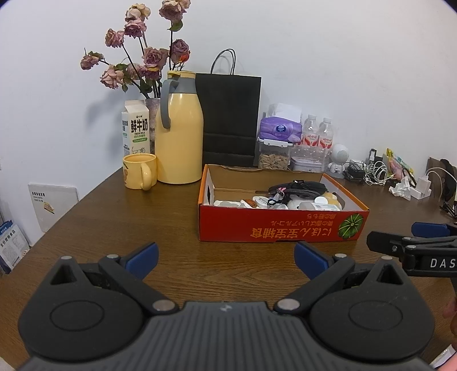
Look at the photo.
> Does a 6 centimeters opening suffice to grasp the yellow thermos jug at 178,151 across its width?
Nope
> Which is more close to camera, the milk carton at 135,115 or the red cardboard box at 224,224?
The red cardboard box
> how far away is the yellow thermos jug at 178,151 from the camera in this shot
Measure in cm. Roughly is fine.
About 55 centimeters
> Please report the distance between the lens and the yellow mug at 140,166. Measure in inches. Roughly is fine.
About 20 inches
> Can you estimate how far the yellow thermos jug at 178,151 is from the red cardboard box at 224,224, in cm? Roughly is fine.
About 29 centimeters
